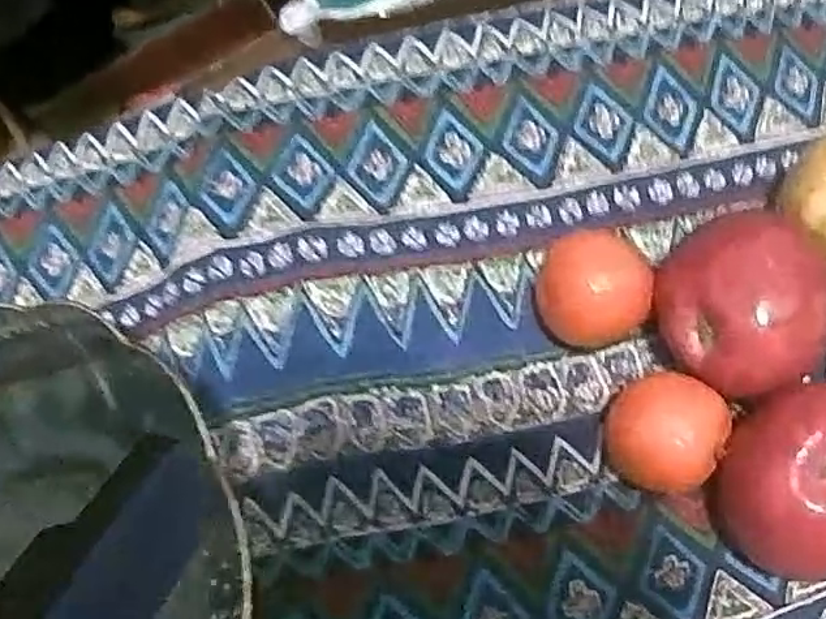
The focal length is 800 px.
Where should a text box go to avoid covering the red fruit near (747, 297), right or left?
Left.
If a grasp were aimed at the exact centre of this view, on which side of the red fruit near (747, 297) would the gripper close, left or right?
Left.
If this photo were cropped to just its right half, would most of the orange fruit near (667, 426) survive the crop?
Yes.
